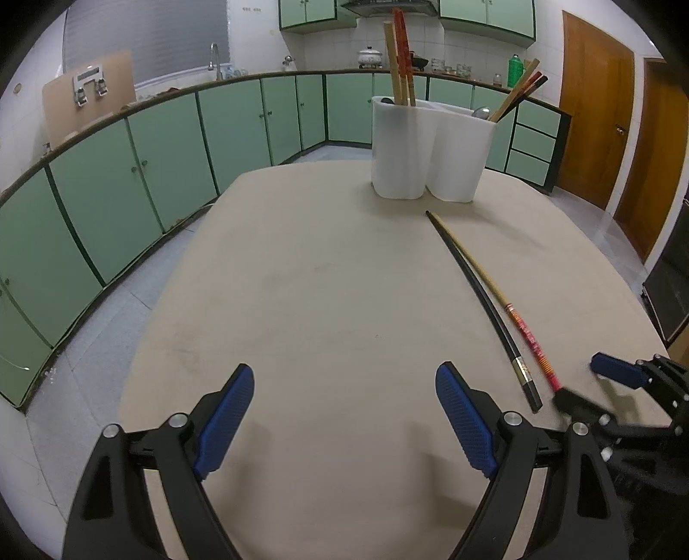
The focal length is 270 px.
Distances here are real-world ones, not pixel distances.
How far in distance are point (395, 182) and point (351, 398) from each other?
0.250 metres

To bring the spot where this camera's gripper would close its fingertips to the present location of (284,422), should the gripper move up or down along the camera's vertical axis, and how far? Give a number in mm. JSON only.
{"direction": "down", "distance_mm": 39}

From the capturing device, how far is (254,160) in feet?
5.049

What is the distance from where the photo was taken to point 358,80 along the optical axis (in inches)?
67.15

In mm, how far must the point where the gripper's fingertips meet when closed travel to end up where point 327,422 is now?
39

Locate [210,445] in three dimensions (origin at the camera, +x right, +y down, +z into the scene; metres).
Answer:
(-0.042, 0.048, 0.066)

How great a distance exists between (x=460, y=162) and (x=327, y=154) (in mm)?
2063

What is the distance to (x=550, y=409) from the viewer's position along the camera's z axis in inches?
4.96

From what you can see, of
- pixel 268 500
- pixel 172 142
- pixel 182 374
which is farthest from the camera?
pixel 172 142

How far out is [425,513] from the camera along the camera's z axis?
0.096 metres

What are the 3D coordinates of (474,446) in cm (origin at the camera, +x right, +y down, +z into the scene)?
(4.4, 5.1, 6.9)

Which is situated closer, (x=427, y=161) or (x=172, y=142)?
(x=427, y=161)

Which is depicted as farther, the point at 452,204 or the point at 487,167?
the point at 487,167

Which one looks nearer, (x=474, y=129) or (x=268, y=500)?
(x=268, y=500)

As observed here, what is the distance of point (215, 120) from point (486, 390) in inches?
65.30

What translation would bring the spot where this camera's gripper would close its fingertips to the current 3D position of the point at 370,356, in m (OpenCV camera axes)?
(0.018, 0.006, 0.035)

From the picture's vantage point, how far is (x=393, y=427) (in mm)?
133

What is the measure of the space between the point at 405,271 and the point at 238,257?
0.508 ft

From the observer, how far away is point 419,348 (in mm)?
168

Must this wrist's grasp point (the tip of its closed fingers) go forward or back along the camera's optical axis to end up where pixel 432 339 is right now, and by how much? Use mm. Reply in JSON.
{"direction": "forward", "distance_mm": 42}

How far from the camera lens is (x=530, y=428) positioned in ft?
0.201

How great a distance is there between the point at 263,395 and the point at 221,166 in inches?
62.78

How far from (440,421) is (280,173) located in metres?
0.398

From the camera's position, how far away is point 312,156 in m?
2.006

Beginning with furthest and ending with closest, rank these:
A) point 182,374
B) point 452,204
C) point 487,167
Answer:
point 487,167, point 452,204, point 182,374

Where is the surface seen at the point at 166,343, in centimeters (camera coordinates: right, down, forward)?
(-13.9, 3.9, 17.1)

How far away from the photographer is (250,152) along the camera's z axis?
1476 millimetres
